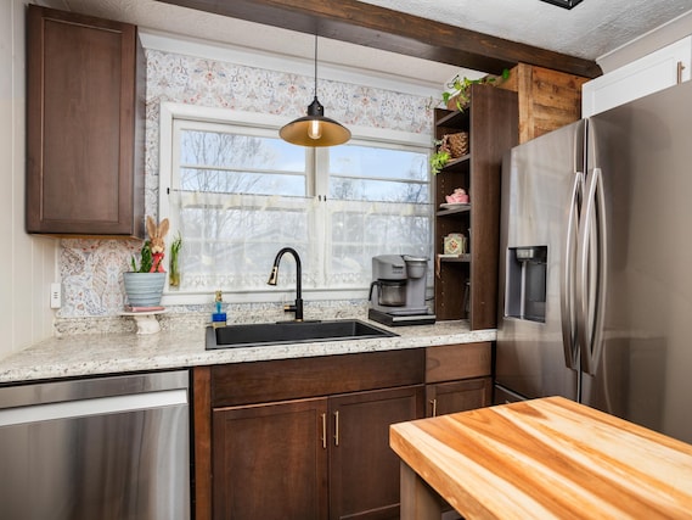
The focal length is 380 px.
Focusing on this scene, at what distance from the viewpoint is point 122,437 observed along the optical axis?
1.37m

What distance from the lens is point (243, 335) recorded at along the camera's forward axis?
6.85 feet

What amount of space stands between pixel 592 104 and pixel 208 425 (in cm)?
244

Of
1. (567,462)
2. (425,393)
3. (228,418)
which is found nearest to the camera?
(567,462)

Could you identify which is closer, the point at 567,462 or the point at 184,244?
the point at 567,462

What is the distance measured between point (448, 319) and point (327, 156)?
1296 millimetres

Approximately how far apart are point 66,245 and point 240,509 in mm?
1533

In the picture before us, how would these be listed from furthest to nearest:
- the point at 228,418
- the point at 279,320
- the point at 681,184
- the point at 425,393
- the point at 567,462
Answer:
1. the point at 279,320
2. the point at 425,393
3. the point at 228,418
4. the point at 681,184
5. the point at 567,462

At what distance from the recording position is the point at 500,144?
2.09 m

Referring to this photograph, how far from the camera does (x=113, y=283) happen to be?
199 centimetres

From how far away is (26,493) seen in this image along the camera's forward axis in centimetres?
128

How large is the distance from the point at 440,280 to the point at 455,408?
0.80 meters

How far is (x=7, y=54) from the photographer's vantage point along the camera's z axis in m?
1.46

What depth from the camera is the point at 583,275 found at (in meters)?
1.48

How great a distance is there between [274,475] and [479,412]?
105cm

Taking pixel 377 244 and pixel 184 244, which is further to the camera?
pixel 377 244

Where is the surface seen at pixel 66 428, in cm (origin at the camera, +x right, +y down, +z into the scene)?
(-98, 59, 131)

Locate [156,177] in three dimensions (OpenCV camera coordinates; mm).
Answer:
(-1056, -459, 2099)

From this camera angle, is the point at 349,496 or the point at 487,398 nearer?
the point at 349,496

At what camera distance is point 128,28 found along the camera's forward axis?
1.70 meters

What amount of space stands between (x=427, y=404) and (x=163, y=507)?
3.87 ft

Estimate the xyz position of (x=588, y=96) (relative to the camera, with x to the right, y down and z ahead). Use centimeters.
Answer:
(131, -88, 206)

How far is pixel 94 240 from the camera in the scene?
1963mm
